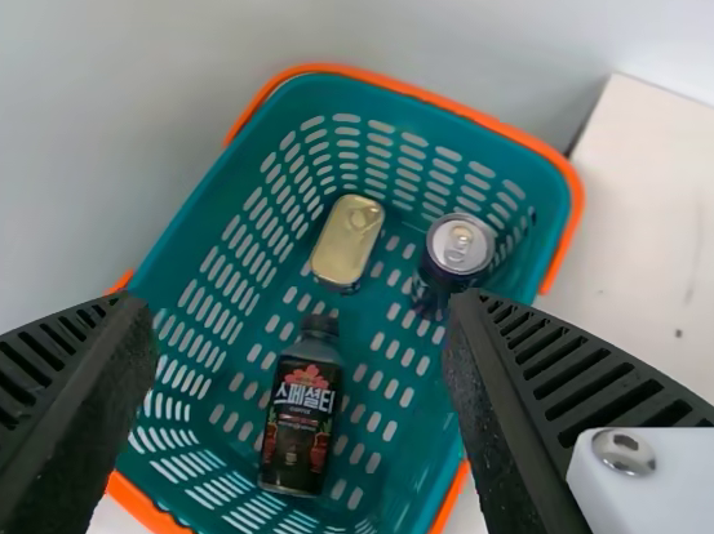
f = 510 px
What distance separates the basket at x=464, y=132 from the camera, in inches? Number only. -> 17.1
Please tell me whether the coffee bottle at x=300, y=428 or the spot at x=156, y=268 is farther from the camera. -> coffee bottle at x=300, y=428
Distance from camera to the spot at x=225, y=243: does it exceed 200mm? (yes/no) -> Yes
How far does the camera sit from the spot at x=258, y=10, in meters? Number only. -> 0.488
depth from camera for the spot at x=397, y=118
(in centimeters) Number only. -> 46.0
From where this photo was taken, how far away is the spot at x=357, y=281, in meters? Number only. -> 0.527
